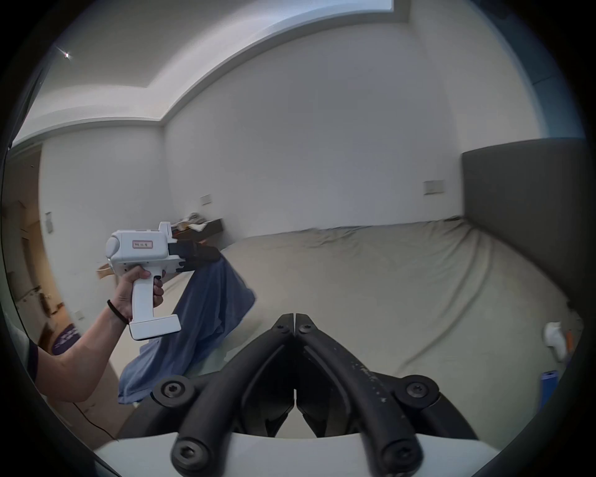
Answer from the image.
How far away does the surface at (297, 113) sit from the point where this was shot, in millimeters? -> about 1204 mm
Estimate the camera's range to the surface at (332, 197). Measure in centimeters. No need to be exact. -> about 133 cm
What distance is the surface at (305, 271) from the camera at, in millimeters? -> about 795 mm
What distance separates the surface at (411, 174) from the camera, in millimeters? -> about 1058 mm
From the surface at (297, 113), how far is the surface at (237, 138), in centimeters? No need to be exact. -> about 62 cm
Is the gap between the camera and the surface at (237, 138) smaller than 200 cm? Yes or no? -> yes
